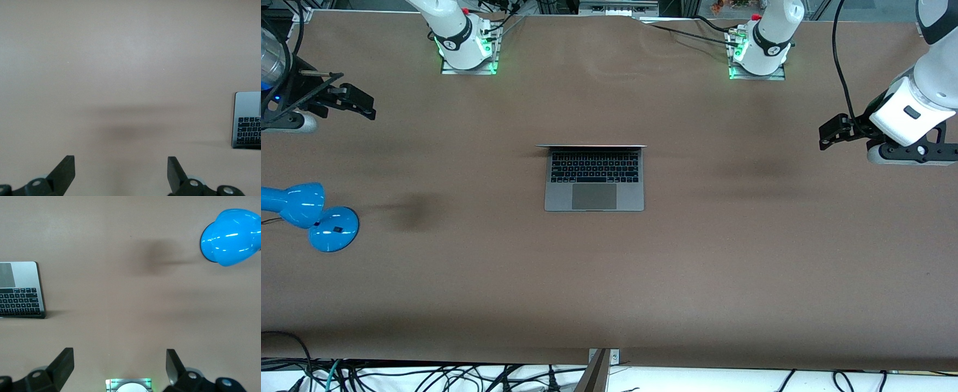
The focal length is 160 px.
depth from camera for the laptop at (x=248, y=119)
About 21.9 inches

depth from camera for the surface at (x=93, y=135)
About 22.9 inches

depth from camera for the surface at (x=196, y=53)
About 20.9 inches

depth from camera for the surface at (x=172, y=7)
About 20.0 inches

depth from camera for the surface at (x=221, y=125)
About 22.3 inches

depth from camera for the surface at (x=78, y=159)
About 23.5 inches

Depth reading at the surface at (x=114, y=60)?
About 21.1 inches

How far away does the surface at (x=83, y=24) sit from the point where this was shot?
About 20.4 inches

